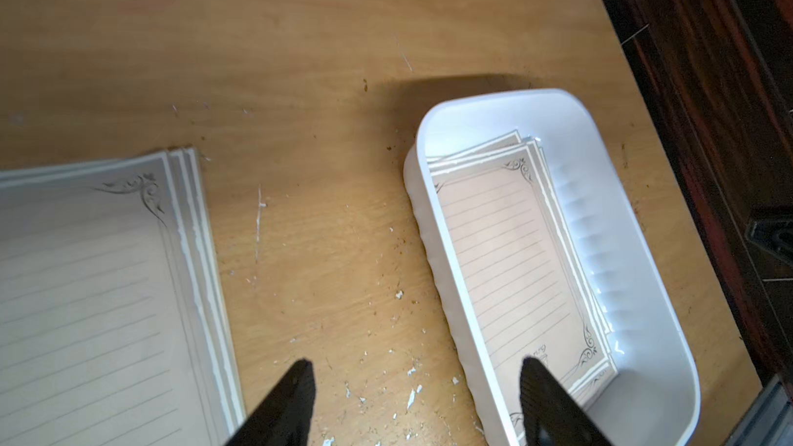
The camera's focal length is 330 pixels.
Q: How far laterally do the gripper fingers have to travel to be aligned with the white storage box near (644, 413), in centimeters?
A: The left/right displacement of the white storage box near (644, 413) relative to the tool tip is 24.3 cm to the right.
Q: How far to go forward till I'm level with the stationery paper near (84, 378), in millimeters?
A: Only counting the approach direction, the stationery paper near (84, 378) is forward of the fingertip plane by 67 mm.
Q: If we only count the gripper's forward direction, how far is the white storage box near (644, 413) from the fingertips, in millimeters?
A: In the pointing direction, the distance still to close between the jaws and the white storage box near (644, 413) is 142 mm.
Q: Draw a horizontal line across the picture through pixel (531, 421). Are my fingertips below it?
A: No.
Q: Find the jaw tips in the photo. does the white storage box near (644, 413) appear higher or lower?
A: The white storage box near (644, 413) is lower in the photo.
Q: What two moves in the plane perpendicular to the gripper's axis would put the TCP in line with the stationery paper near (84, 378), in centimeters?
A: To line the gripper up with the stationery paper near (84, 378) in its own frame, it should move 19.9 cm to the left and 9.9 cm down.
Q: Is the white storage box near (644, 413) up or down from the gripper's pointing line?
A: For pointing at the white storage box near (644, 413), the required vertical shift in the gripper's own frame is down.
